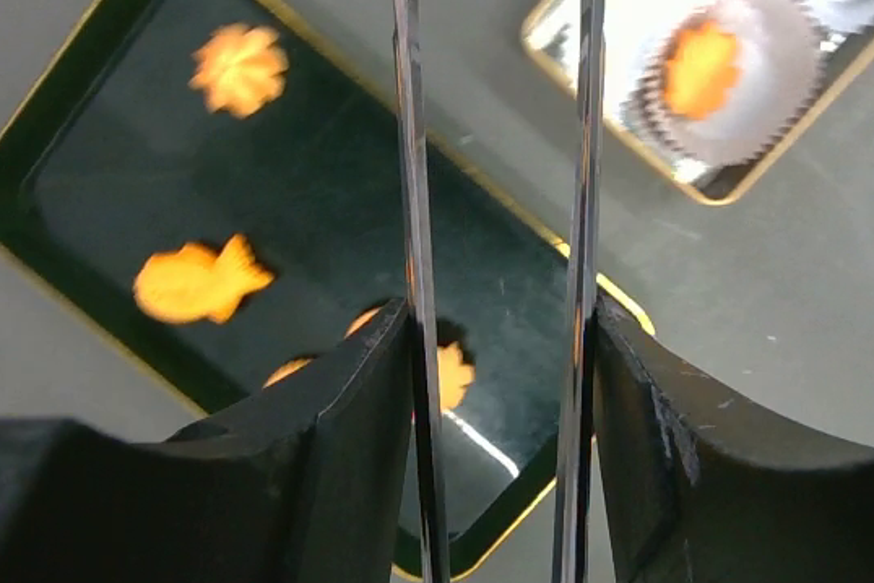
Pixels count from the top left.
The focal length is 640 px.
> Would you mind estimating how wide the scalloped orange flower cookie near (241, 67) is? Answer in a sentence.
It's about 4.3 cm across.
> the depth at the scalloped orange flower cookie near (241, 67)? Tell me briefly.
Roughly 30.4 cm from the viewpoint.
